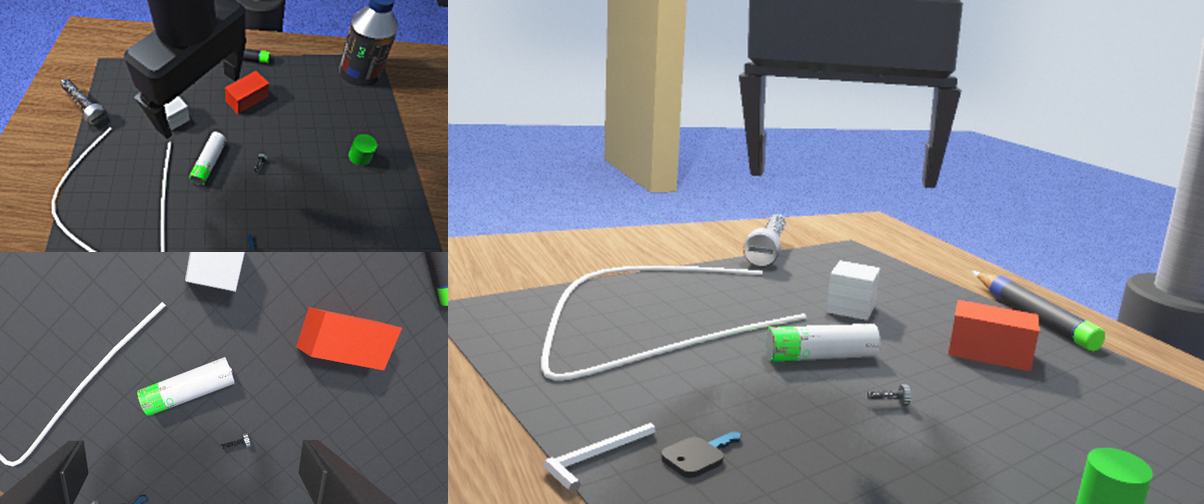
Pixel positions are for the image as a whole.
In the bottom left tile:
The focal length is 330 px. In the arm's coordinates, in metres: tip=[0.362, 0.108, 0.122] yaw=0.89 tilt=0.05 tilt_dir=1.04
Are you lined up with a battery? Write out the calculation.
Battery: at (186, 387)
Going straight down, the gripper lands at: (186, 385)
Error right in the picture ≈ 0.000 m
Error up in the picture ≈ -0.001 m
Picture right, in the arm's axes = (cos(yaw), sin(yaw)) = (cos(0.89), sin(0.89)) = (0.629, 0.777)
Picture up, in the arm's axes = (-sin(yaw), cos(yaw)) = (-0.777, 0.629)
Move = error right * picture right + error up * picture up = 0.000 * (0.629, 0.777) + (-0.001) * (-0.777, 0.629) = (0.001, -0.001) m
Goal = tip + move = (0.362, 0.108) + (0.001, -0.001) = (0.363, 0.107) m
Length of the move = sqrt(0.001^2 + (-0.001)^2) = 0.001 m
Lined up (within 0.02 m)? 0.001 < 0.02, so yes
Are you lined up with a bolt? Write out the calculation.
Bolt: at (238, 442)
Going straight down, the gripper lands at: (186, 385)
Error right in the picture ≈ 0.043 m
Error up in the picture ≈ -0.054 m
Picture right, in the arm's axes = (cos(yaw), sin(yaw)) = (cos(0.89), sin(0.89)) = (0.629, 0.777)
Picture up, in the arm's axes = (-sin(yaw), cos(yaw)) = (-0.777, 0.629)
Move = error right * picture right + error up * picture up = 0.043 * (0.629, 0.777) + (-0.054) * (-0.777, 0.629) = (0.069, -0.001) m
Goal = tip + move = (0.362, 0.108) + (0.069, -0.001) = (0.431, 0.107) m
Length of the move = sqrt(0.069^2 + (-0.001)^2) = 0.069 m
Lined up (within 0.02 m)? 0.069 >= 0.02, so no
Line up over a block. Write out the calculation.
Block: at (215, 258)
Going straight down, the gripper lands at: (186, 385)
Error right in the picture ≈ 0.017 m
Error up in the picture ≈ 0.084 m
Picture right, in the arm's axes = (cos(yaw), sin(yaw)) = (cos(0.89), sin(0.89)) = (0.629, 0.777)
Picture up, in the arm's axes = (-sin(yaw), cos(yaw)) = (-0.777, 0.629)
Move = error right * picture right + error up * picture up = 0.017 * (0.629, 0.777) + 0.084 * (-0.777, 0.629) = (-0.055, 0.066) m
Goal = tip + move = (0.362, 0.108) + (-0.055, 0.066) = (0.307, 0.174) m
Length of the move = sqrt((-0.055)^2 + 0.066^2) = 0.086 m
Lined up before the move (within 0.02 m)? 0.086 >= 0.02, so no
